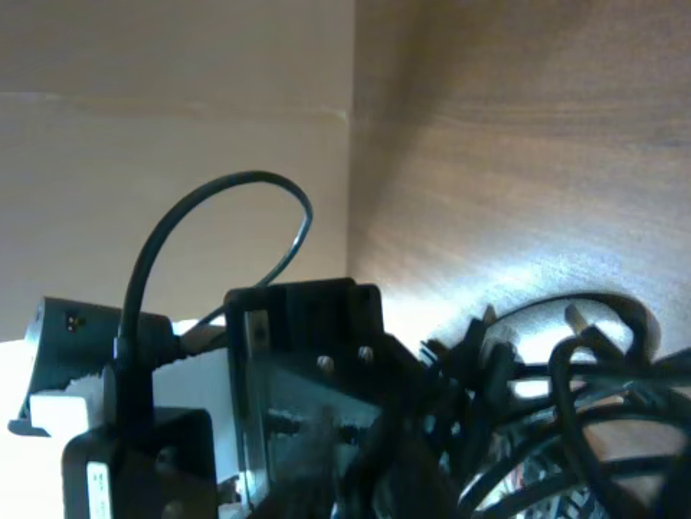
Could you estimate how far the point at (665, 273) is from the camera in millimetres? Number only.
371
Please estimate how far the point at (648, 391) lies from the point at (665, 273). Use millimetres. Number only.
105
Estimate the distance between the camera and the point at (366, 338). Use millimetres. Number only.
210
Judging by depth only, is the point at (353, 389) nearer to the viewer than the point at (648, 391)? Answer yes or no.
yes
